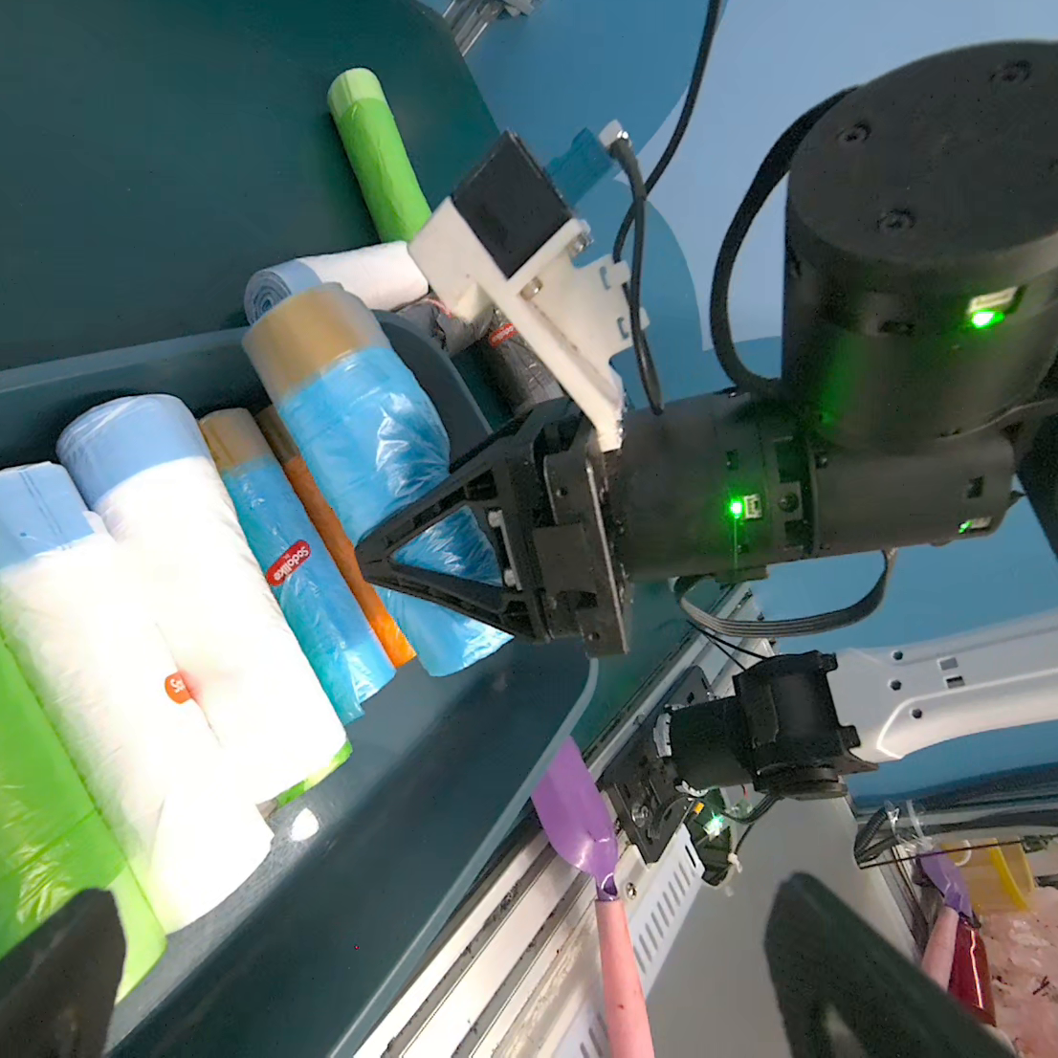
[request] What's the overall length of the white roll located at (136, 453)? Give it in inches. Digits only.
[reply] 5.6
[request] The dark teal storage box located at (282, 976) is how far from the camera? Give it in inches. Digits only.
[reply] 10.1
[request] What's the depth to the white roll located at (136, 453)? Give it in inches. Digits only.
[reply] 8.9
